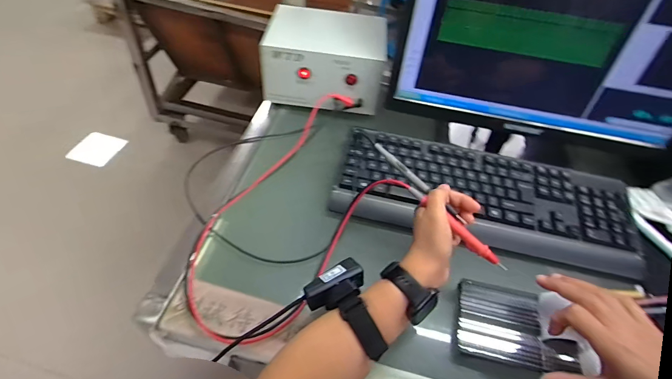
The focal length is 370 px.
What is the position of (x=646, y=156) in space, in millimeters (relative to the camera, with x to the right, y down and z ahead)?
(496, -53, 593)

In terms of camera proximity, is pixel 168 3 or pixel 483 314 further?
pixel 168 3

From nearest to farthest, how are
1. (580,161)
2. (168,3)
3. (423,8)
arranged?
(423,8) < (580,161) < (168,3)

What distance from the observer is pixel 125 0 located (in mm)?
1151

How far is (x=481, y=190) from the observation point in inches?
21.81

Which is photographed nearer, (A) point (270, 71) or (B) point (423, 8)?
(B) point (423, 8)

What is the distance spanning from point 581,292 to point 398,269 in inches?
7.42

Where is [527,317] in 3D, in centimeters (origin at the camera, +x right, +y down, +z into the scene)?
(22.7, 15.2, 44.0)

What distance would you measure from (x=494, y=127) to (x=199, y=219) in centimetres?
49.3

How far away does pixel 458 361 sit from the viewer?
16.46 inches

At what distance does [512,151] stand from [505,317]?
1.164 ft

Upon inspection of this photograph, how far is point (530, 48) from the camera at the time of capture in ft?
2.413

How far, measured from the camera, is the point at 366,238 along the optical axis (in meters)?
0.519

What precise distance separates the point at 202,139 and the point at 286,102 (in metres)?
1.090

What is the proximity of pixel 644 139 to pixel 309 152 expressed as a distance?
546mm

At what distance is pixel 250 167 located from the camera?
0.607 metres

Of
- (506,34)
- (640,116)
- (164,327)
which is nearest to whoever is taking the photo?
(164,327)

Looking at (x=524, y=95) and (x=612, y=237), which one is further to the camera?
(x=524, y=95)

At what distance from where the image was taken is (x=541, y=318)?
0.434 m

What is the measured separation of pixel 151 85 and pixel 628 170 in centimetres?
146.0

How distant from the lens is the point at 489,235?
0.527m

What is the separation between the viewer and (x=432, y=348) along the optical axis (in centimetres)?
42.7

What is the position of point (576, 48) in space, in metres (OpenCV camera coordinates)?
(0.356, -0.208, 0.549)
